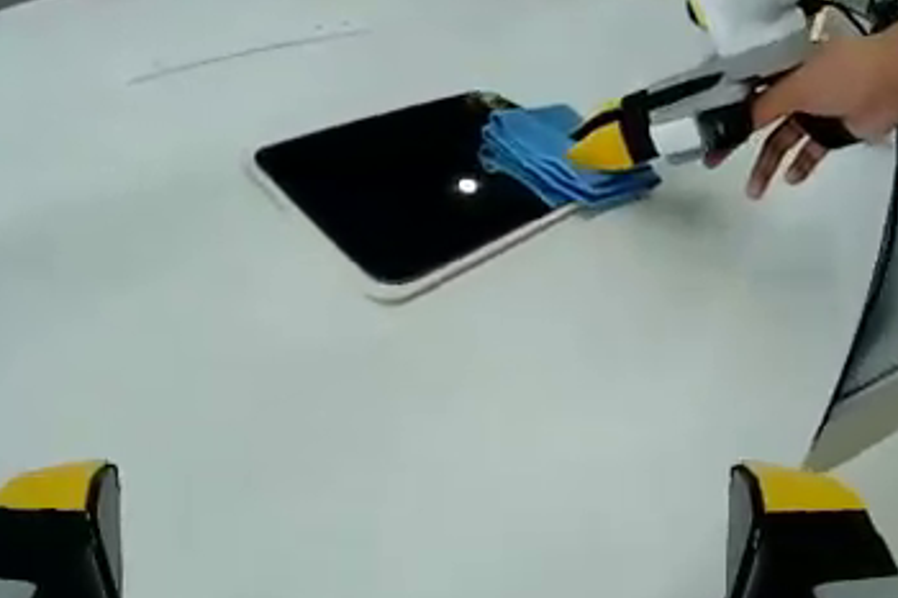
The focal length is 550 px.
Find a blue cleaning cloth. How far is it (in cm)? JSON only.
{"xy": [522, 145], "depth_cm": 37.5}
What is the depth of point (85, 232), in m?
0.298
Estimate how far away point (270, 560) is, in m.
0.166
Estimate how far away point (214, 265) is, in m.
0.285
